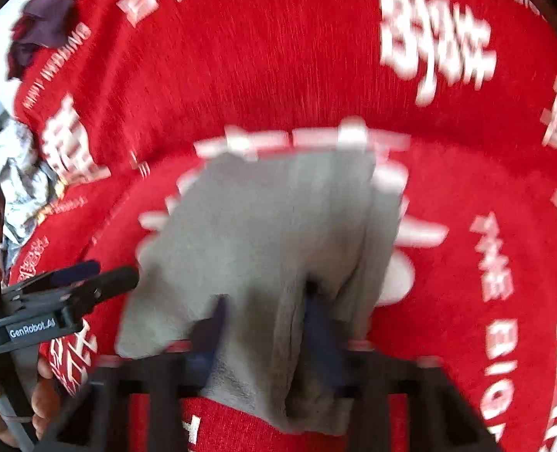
Work out which of the point at [441, 93] and the point at [188, 362] is closer to the camera.
The nearer one is the point at [188, 362].

Which is farther away in this picture, the point at [359, 288] or the point at [166, 191]?
The point at [166, 191], it's more distant.

Compare the point at [137, 83] with the point at [430, 278]: which one is closer to the camera?
The point at [430, 278] is in front.

Estimate the distance that separates the point at [430, 92] and the point at [188, 362].
approx 36.3 centimeters

For this image, determine the depth of the point at [430, 92].
Around 23.1 centimeters.

Report the point-to-point distance between the point at [137, 83] and the point at [166, 191].
I'd say 22.4 centimeters.

Based on this photo, what's the distance between the point at [359, 288] and the point at [441, 93]?
Close to 28.2 centimeters.

